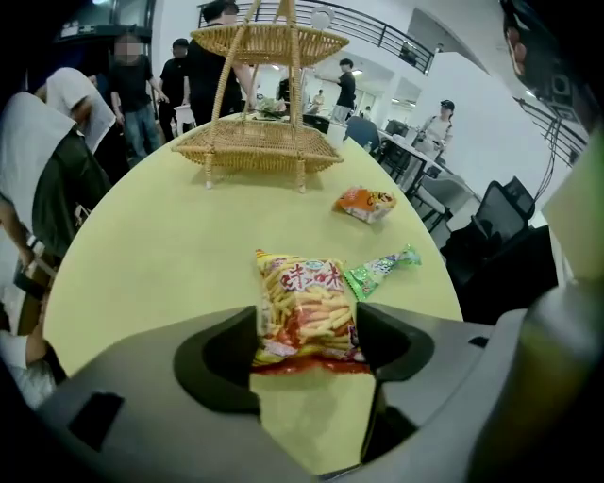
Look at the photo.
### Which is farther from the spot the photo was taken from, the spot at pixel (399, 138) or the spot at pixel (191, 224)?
the spot at pixel (399, 138)

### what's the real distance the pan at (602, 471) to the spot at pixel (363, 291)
not visible

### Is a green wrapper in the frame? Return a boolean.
true

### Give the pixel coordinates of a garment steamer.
not in view

